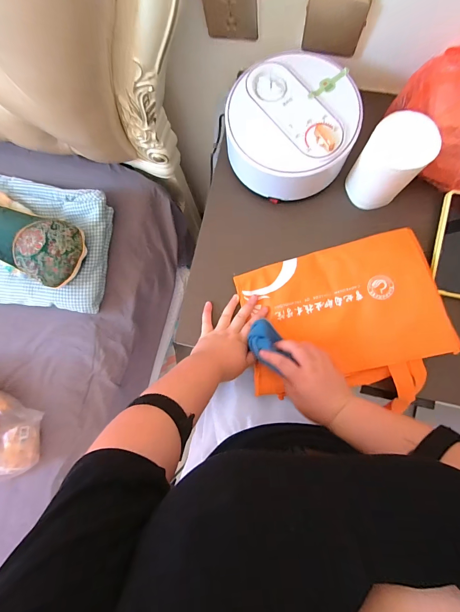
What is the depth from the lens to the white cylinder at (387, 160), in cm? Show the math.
Edges: (349, 199), (431, 119)
Actual size across the view ≈ 17.4 cm
Apparent size = √((431 − 349)² + (199 − 119)²) = 115 px
Focal length ≈ 300 px
Distance = focal length × actual size ÷ apparent size = 300 × 17.4 ÷ 115 = 45.4 cm
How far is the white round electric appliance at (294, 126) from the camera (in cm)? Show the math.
Edges: (296, 51), (295, 201)
Actual size across the view ≈ 24.1 cm
Apparent size = √((296 − 295)² + (201 − 51)²) = 150 px
Distance = focal length × actual size ÷ apparent size = 300 × 24.1 ÷ 150 = 48.2 cm
